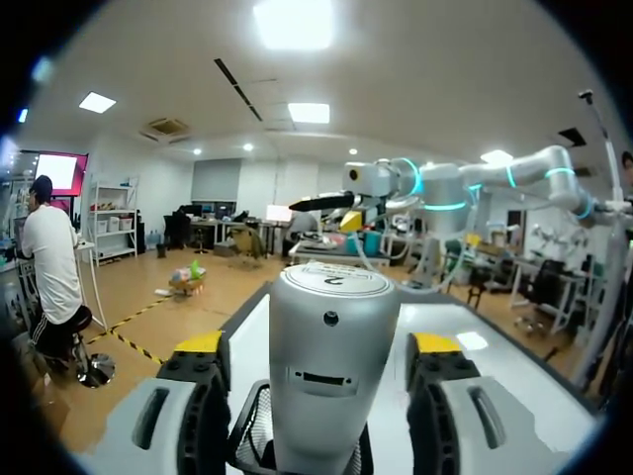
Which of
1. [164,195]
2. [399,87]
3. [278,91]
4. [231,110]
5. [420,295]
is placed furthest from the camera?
[164,195]

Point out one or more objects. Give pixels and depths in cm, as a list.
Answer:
- probe (331, 357): 5.7 cm

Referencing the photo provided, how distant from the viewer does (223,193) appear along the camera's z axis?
482.7cm

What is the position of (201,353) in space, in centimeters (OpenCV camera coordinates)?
(-5.1, 4.6, 6.9)

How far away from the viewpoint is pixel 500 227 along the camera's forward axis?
3299mm

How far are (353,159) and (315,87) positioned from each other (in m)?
2.761

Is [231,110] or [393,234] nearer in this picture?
[231,110]

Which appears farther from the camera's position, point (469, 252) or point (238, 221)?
point (238, 221)

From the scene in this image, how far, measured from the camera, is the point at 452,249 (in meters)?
2.170

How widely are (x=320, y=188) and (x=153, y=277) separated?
3925 mm

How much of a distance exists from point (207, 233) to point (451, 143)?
5.683 metres

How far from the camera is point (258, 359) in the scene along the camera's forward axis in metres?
0.279

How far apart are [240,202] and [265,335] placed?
5.044 meters

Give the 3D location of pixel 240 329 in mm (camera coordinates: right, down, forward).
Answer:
(-154, 161, 358)

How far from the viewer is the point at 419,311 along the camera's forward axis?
511 mm

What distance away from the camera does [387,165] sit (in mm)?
425

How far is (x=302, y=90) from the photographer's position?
214.3cm

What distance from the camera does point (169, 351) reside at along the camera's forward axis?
1086mm
